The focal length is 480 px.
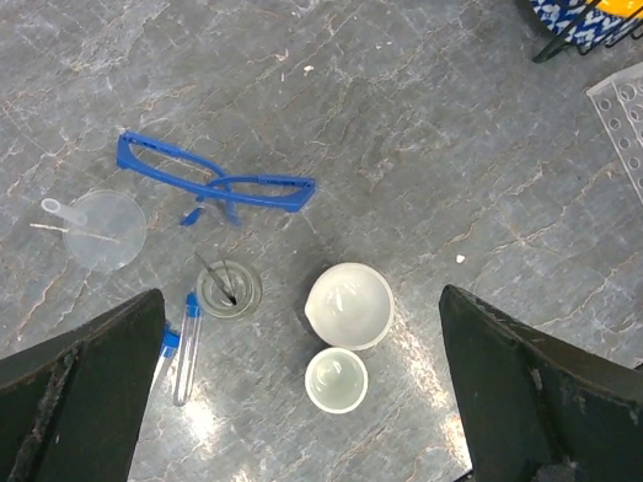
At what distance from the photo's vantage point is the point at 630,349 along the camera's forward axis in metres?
0.408

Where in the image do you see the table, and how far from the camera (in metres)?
[400, 103], 0.411 metres

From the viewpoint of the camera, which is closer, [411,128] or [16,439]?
[16,439]

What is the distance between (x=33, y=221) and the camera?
36.5cm

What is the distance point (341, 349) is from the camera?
1.128 feet

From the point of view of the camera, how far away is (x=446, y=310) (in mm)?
144

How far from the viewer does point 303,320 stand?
0.380m

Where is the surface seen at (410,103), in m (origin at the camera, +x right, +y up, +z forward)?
(0.075, 0.117, 0.412)

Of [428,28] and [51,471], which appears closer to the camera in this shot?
[51,471]

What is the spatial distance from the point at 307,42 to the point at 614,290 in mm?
335

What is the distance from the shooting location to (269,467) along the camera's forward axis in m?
0.364

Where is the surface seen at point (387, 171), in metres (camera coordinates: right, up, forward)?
(0.055, 0.058, 0.402)

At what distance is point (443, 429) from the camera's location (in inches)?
15.05

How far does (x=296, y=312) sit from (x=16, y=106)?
27.8 centimetres

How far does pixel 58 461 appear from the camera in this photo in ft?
0.282

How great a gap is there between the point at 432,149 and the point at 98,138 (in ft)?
0.897

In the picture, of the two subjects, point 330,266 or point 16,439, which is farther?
point 330,266

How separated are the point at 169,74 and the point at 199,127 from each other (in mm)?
52
